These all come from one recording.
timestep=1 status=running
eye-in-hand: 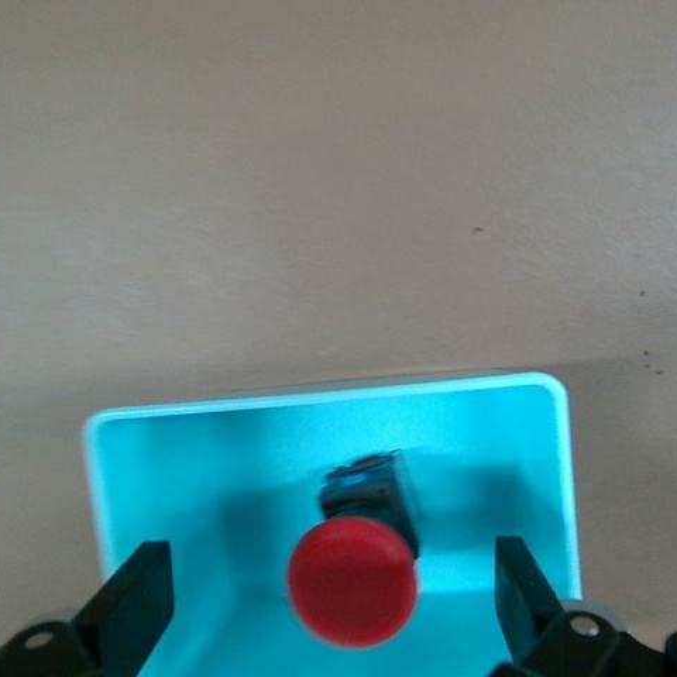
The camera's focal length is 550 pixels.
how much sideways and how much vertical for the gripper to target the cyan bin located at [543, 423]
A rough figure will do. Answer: 6 cm to the right and 4 cm up to line up with the cyan bin located at [543, 423].
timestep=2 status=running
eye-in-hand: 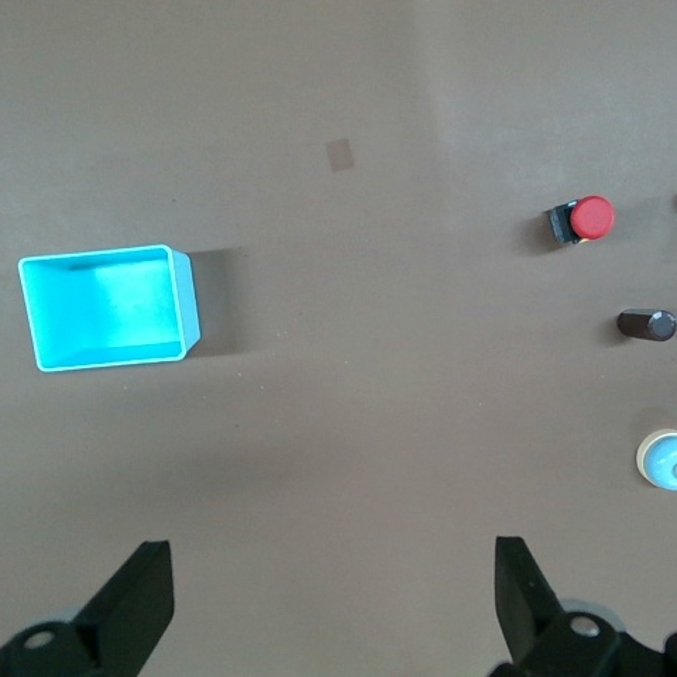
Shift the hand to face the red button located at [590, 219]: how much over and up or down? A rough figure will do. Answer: Shift 21 cm to the right and 15 cm up.
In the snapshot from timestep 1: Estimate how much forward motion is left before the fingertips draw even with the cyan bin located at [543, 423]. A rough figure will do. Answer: The cyan bin located at [543, 423] is 1 cm ahead.
